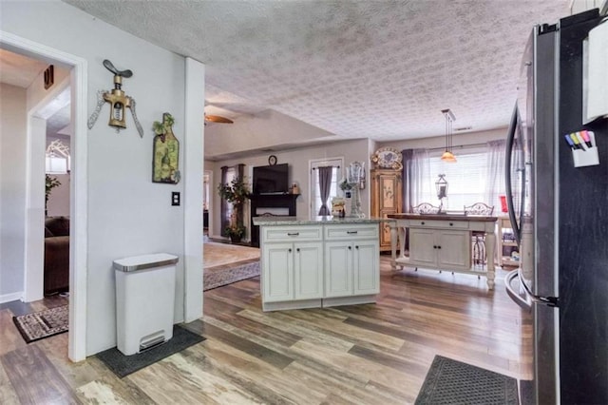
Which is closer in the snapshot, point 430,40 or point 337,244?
point 430,40

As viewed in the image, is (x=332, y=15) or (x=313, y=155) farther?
(x=313, y=155)

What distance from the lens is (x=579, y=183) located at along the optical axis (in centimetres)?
91

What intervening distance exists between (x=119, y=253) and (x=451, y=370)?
8.21 ft

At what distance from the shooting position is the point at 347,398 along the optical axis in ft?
5.00

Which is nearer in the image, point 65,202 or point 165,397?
point 165,397

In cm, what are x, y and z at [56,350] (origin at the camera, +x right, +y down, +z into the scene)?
(-182, 109, 201)

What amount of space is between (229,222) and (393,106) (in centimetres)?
617

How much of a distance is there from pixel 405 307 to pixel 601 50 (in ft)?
8.39

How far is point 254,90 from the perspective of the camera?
133 inches

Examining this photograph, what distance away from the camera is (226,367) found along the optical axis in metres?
1.81

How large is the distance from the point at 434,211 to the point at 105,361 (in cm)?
559

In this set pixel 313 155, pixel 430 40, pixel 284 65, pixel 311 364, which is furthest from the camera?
pixel 313 155

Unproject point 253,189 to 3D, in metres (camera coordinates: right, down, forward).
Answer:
(-1.42, -0.36, 7.61)

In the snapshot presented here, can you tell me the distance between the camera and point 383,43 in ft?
7.59

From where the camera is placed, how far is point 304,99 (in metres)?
3.71

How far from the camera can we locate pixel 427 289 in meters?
3.45

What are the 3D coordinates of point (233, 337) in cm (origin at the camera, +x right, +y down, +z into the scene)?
(-58, 110, 223)

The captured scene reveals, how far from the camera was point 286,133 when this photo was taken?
6.24 meters

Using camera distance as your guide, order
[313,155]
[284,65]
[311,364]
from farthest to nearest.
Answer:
[313,155] → [284,65] → [311,364]

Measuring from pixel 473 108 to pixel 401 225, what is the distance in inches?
78.4

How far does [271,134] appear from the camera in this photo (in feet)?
21.4

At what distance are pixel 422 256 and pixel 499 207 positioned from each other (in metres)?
2.23
